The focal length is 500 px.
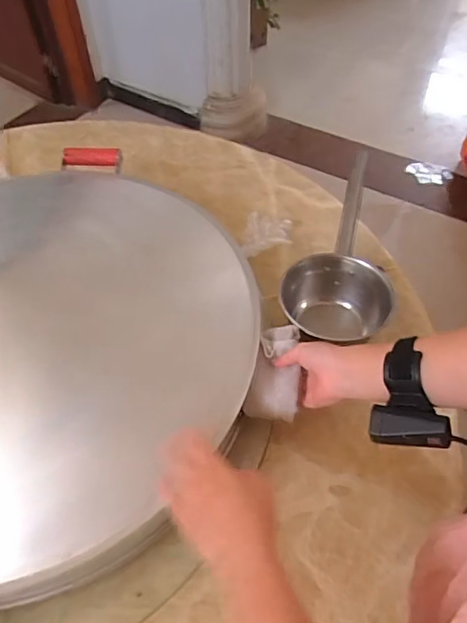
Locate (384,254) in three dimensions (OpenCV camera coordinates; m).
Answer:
(0.260, -0.099, 0.868)

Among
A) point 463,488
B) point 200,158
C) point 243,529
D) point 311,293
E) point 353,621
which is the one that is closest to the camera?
point 243,529

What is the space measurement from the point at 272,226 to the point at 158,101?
5.792 feet

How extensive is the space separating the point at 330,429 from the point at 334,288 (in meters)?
0.237

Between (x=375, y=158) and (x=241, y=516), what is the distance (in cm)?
201.9

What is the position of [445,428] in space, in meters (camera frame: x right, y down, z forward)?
(0.189, 0.104, 0.453)

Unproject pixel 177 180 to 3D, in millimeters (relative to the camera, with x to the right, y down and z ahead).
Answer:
(-114, -265, 1004)

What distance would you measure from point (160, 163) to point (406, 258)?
3.944ft

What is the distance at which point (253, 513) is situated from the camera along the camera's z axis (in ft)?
1.321

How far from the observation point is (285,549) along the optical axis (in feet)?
1.917

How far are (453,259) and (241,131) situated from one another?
107.7cm

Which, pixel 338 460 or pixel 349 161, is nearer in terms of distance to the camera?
pixel 338 460

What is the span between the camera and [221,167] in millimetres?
1015

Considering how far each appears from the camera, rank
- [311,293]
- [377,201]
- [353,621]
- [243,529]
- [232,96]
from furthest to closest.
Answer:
[232,96] > [377,201] > [311,293] > [353,621] > [243,529]

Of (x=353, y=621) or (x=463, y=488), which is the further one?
(x=463, y=488)

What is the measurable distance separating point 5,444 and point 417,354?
1.474 ft

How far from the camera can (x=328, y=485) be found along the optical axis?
2.069ft

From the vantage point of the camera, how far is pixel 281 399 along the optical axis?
1.979 feet

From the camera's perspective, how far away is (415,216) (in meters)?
1.955

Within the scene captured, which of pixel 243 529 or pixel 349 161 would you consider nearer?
pixel 243 529

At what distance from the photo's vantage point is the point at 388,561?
575 millimetres

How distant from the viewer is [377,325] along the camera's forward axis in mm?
677

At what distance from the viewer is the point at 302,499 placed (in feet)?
2.036
